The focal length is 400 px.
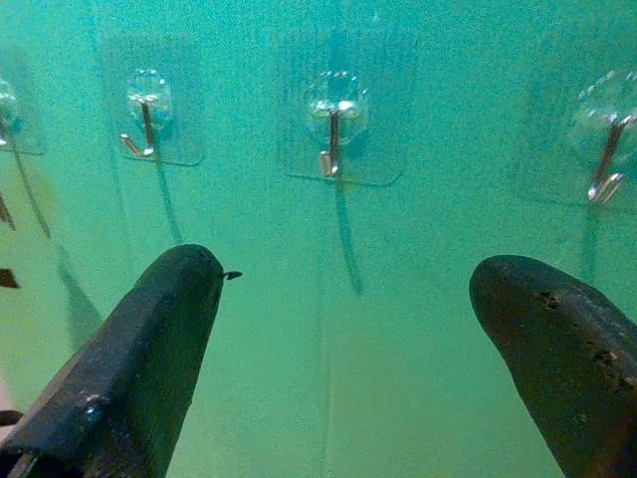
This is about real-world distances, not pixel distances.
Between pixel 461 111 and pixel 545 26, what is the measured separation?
0.037m

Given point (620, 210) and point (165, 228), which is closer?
point (620, 210)

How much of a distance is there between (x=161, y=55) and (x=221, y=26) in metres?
0.039

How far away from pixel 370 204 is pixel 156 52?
13.2 centimetres

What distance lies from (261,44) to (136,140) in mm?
95

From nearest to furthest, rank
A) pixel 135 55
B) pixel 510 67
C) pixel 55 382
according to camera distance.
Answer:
1. pixel 55 382
2. pixel 510 67
3. pixel 135 55

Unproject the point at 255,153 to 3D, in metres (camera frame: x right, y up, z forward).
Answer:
(-0.032, 0.040, 0.201)

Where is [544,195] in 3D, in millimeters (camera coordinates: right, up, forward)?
(87, 15, 155)

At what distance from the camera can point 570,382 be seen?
0.067 m

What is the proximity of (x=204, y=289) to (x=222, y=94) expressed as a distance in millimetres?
140

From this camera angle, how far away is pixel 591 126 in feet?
0.464

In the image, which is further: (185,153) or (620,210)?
(185,153)

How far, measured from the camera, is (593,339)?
0.210 feet

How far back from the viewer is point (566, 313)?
69mm

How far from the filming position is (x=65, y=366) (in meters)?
0.060

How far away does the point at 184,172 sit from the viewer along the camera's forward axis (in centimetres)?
22.2

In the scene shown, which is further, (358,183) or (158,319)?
(358,183)

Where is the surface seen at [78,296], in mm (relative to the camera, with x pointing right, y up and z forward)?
(-174, -45, 290)

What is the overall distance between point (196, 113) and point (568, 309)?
188 millimetres

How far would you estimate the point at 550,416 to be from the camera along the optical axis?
0.073m

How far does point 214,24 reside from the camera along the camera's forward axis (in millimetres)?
186

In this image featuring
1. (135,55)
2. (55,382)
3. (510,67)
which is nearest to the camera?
(55,382)

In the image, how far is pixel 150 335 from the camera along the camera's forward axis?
0.064 metres
